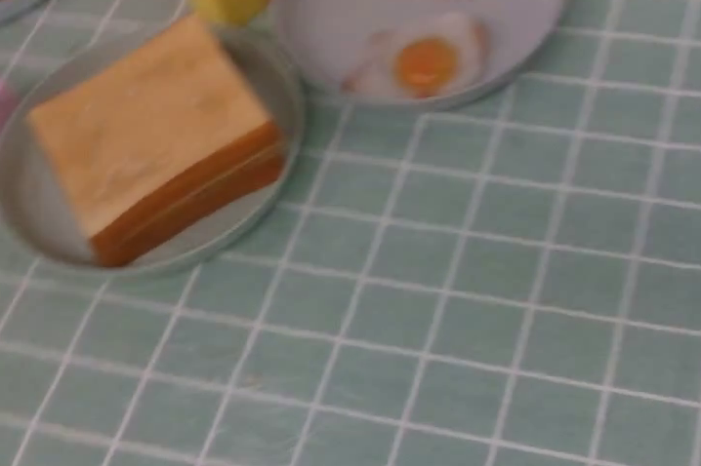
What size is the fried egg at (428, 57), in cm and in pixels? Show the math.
Actual span ≈ 9.1 cm
Edge pixels: (348, 78), (488, 43)
Apparent span = sqrt((488 - 348)^2 + (78 - 43)^2) = 144 px
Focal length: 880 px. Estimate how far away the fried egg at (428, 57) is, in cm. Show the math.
Depth = focal length * actual span / apparent span = 880 * 9.1 / 144 = 55.6 cm
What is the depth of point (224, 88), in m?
0.508
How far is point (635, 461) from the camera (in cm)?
42.7
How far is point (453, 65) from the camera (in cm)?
54.9
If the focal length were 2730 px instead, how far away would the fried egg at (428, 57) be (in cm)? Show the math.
Depth = focal length * actual span / apparent span = 2730 * 9.1 / 144 = 172.5 cm
